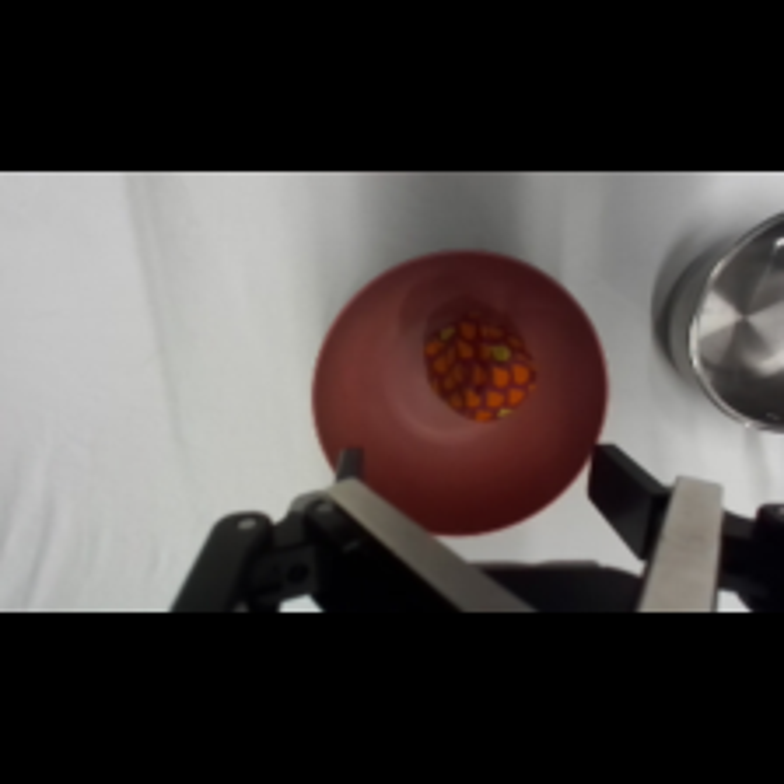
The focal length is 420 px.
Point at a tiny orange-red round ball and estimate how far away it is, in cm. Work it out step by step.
Position in the image: (481, 365)
Opposite edges: (452, 324), (505, 410)
Size in pixels = sqrt((505 - 452)^2 + (410 - 324)^2) = 101 px
Physical size: about 7.2 cm
Depth = focal length * physical size / size in pixels = 420 * 7.2 / 101 = 29.9 cm
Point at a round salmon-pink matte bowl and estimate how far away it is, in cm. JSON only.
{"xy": [376, 411], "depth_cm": 30.5}
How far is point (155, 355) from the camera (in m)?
0.309
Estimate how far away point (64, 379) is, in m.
0.315
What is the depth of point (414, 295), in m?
0.275
